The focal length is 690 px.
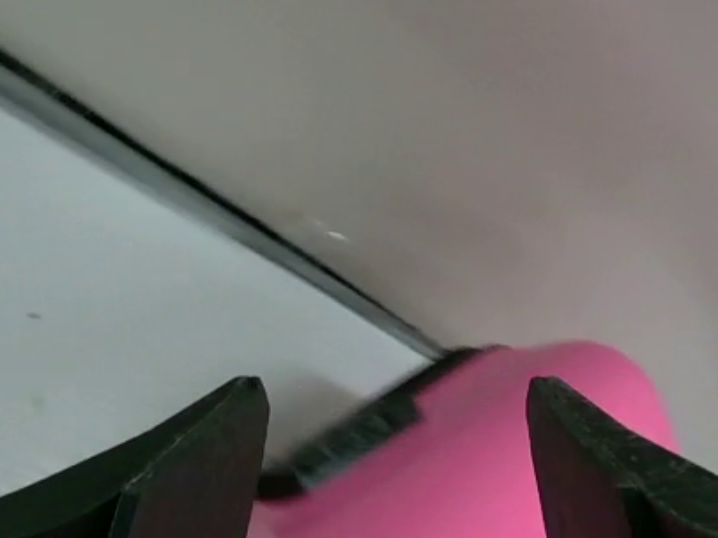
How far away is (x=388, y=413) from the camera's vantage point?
307 millimetres

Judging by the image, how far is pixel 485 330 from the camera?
56.3cm

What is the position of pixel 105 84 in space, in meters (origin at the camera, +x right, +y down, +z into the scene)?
(-0.150, -0.109, 0.432)

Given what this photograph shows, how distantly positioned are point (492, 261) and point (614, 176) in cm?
11.6

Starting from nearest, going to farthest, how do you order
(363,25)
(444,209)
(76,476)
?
(76,476) < (363,25) < (444,209)

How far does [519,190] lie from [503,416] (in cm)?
17.4

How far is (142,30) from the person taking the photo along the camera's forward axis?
1.291 ft

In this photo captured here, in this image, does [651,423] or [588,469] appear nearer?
[588,469]

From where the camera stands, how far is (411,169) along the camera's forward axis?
1.420 feet

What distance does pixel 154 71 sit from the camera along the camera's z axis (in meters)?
0.415

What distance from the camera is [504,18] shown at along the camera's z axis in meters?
0.335

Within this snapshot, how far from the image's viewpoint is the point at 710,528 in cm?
6.1

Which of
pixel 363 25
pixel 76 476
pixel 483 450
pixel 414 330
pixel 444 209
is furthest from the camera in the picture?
pixel 414 330

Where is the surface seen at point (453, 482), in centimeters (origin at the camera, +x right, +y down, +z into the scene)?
(3.7, 8.4, 26.7)

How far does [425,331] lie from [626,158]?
25.0 cm

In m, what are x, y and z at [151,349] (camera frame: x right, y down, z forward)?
(-0.126, 0.050, 0.432)

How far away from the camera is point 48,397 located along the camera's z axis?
1.263ft

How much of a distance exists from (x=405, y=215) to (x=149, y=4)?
0.195m

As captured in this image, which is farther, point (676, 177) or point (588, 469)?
point (676, 177)

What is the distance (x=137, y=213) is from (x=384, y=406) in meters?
0.235

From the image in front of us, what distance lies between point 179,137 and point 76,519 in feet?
1.333

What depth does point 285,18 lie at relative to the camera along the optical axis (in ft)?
1.198

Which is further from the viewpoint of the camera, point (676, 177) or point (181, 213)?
point (181, 213)
